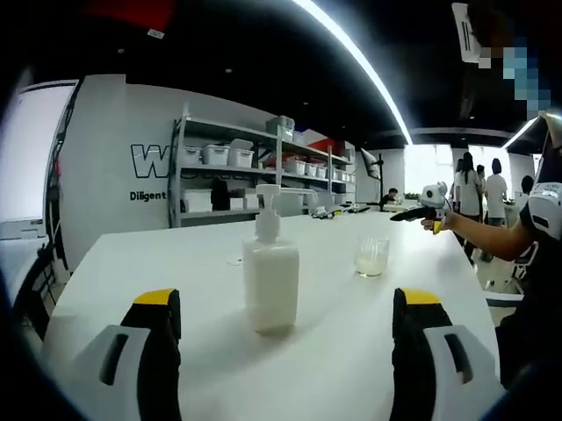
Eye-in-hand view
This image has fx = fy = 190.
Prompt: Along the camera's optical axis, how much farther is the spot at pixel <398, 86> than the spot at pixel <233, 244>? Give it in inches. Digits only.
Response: 62

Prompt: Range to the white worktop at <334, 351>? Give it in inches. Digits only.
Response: 6

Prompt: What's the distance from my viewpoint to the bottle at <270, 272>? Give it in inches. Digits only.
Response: 8

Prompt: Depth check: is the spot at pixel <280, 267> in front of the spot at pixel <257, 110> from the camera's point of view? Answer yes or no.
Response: Yes.

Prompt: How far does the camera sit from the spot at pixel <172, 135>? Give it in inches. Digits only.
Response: 81

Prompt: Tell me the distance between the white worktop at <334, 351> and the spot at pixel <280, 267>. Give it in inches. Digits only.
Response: 5

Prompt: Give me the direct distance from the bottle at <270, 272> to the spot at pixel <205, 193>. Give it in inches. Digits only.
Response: 86

